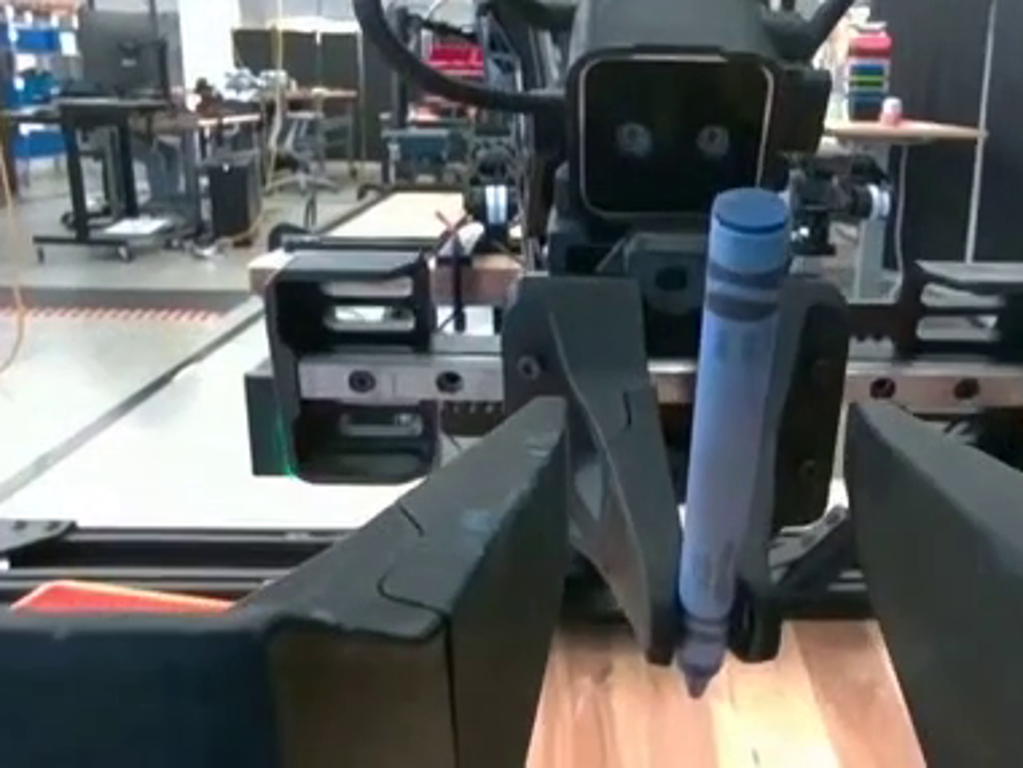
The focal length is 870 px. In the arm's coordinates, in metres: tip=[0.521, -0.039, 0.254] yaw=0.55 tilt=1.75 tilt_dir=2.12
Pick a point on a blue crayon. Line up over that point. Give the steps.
Blue crayon: at (750, 213)
Where the gripper would land: (719, 443)
Error right in the picture ≈ 0.002 m
Error up in the picture ≈ -0.005 m (measured in the arm's xy plane; from this camera angle, the point appears above the landing spot)
Picture right, in the arm's axes = (cos(yaw), sin(yaw)) = (cos(0.55), sin(0.55)) = (0.853, 0.523)
Picture up, in the arm's axes = (-sin(yaw), cos(yaw)) = (-0.523, 0.853)
Move = error right × picture right + error up × picture up = 0.002 × (0.853, 0.523) + (-0.005) × (-0.523, 0.853) = (0.004, -0.003) m
New position = tip + move = (0.521, -0.039) + (0.004, -0.003) = (0.525, -0.042) m
Distance to move = √(0.004² + (-0.003)²) = 0.005 m
Lined up before the move (within 0.02 m)? 0.005 < 0.02, so yes
